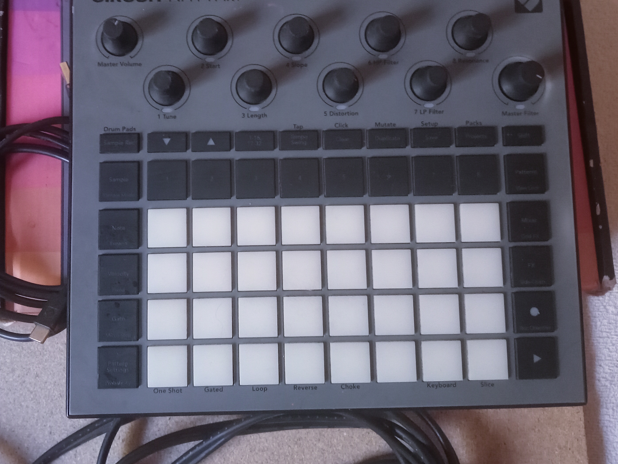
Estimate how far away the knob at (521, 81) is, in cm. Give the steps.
Opposite edges: (498, 77), (543, 77)
Physical span: about 2.1 cm
Span in the image = 543 - 498 = 45 px
Focal length: about 730 px
Depth = focal length * physical span / span in the image = 730 * 2.1 / 45 = 34.1 cm
